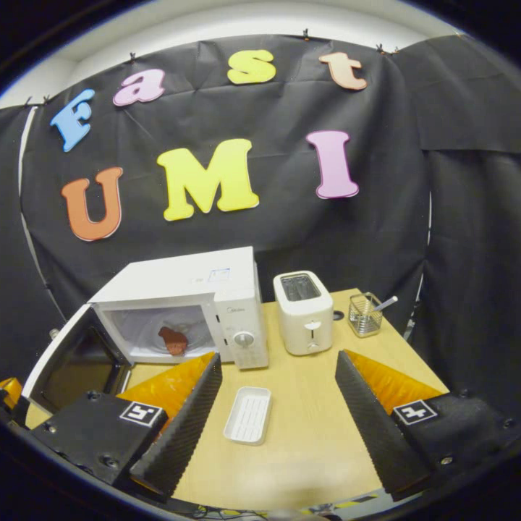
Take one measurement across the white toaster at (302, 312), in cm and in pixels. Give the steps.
Physical span ≈ 12.5 cm
Opposite edges: (279, 316), (332, 307)
Span in the image = √((332 - 279)² + (316 - 307)²) = 54 px
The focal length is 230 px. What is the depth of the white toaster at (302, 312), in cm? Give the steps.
Distance = focal length · physical span / span in the image = 230 · 12.5 / 54 = 53.2 cm
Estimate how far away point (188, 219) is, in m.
0.821
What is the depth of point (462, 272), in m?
0.705
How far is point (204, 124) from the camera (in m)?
0.687
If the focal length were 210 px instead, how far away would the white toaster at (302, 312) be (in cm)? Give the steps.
Distance = focal length · physical span / span in the image = 210 · 12.5 / 54 = 48.6 cm
